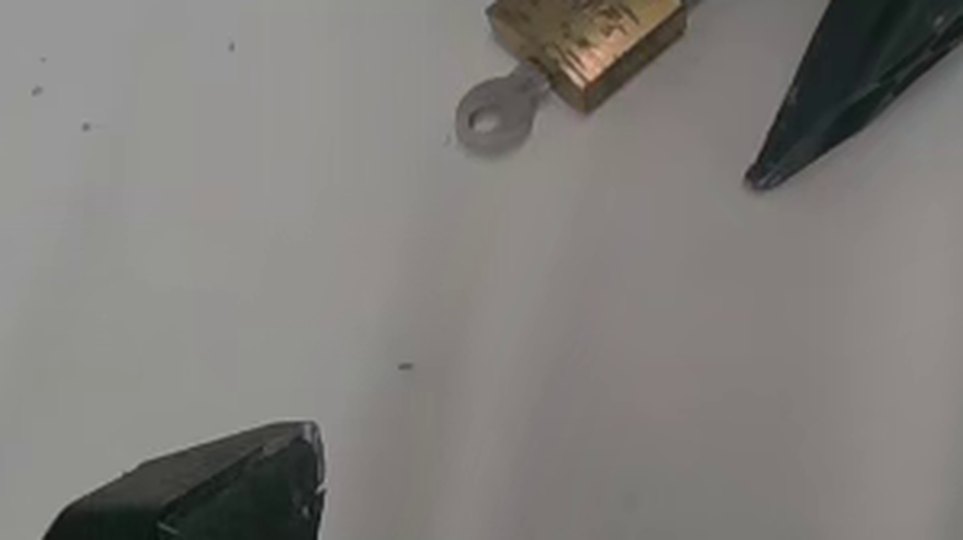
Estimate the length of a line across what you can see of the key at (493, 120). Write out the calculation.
True size ≈ 1.6 cm
Edge pixels: (466, 148), (536, 78)
Size in pixels = sqrt((536 - 466)^2 + (148 - 78)^2) = 99 px
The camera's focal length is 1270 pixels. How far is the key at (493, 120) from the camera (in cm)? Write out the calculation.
Depth = focal length * true size / size in pixels = 1270 * 1.6 / 99 = 20.5 cm
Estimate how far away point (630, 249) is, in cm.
19.0
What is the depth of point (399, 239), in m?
0.193
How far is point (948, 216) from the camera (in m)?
0.188
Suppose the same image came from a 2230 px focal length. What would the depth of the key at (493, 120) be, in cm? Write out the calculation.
Depth = focal length * true size / size in pixels = 2230 * 1.6 / 99 = 36.0 cm
